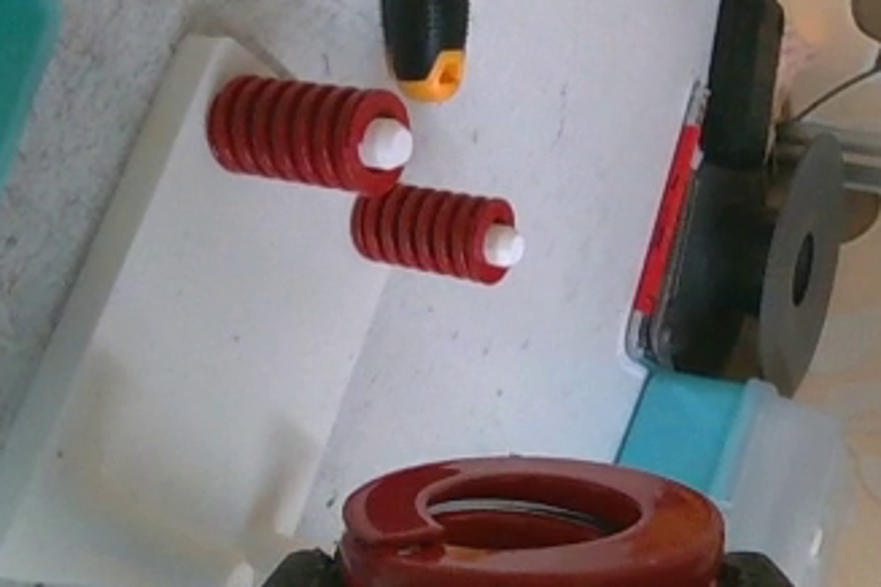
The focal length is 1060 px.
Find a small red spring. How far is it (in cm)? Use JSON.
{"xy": [289, 130], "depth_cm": 29.4}
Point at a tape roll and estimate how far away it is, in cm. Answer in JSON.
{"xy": [798, 278], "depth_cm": 77.9}
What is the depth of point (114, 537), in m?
0.30
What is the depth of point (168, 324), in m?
0.31
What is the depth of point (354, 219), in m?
0.37
